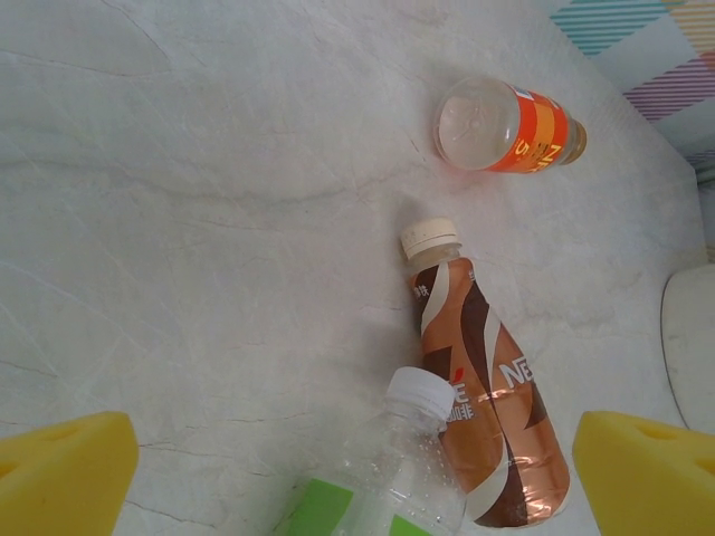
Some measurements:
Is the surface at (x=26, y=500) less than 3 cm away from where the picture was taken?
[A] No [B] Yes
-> [A] No
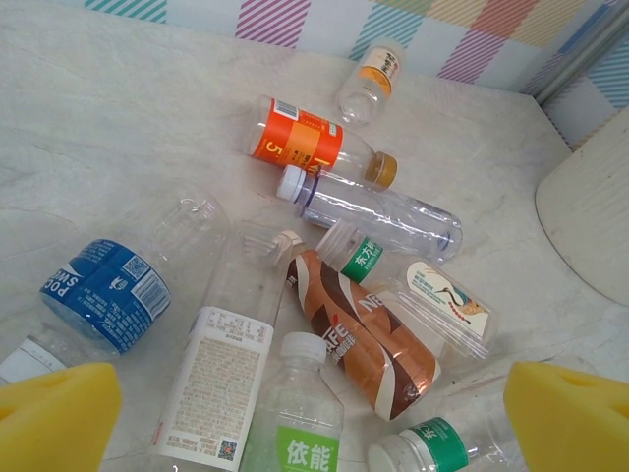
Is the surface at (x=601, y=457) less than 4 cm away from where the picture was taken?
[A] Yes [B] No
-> [B] No
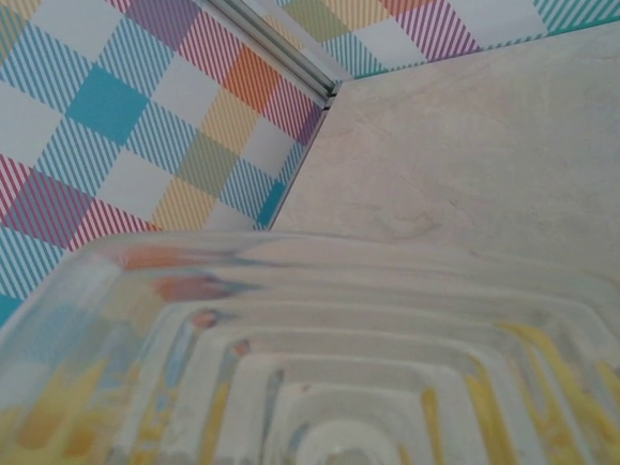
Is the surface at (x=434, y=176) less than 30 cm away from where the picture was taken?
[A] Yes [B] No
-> [B] No
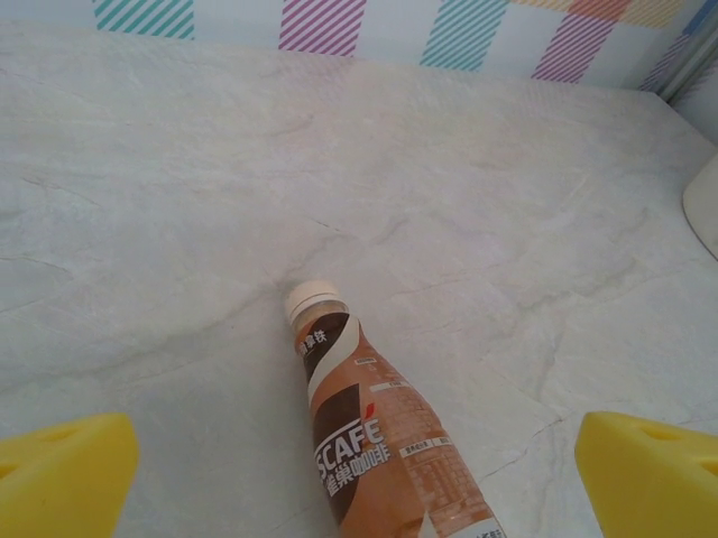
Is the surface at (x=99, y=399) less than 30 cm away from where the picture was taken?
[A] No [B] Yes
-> [B] Yes
